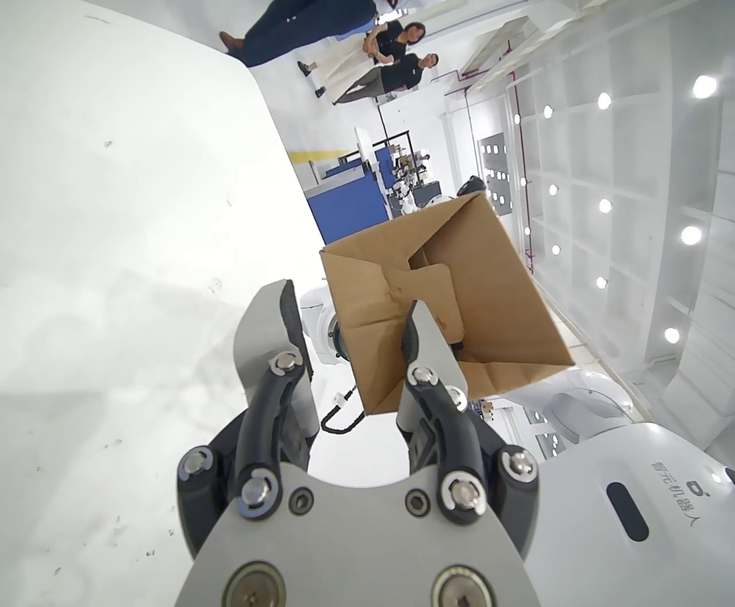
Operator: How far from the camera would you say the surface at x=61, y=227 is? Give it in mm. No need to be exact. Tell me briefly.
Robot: Maybe 192 millimeters.
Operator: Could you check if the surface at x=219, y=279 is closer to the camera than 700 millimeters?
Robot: Yes
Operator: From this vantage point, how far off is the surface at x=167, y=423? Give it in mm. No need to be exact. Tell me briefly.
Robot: Estimated at 239 millimeters.
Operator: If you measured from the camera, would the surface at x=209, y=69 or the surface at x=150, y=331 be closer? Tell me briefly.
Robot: Should be the surface at x=150, y=331.
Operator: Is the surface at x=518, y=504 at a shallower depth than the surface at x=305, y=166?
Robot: Yes
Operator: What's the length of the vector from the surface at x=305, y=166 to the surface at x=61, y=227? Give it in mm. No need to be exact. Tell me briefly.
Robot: 2819 millimeters
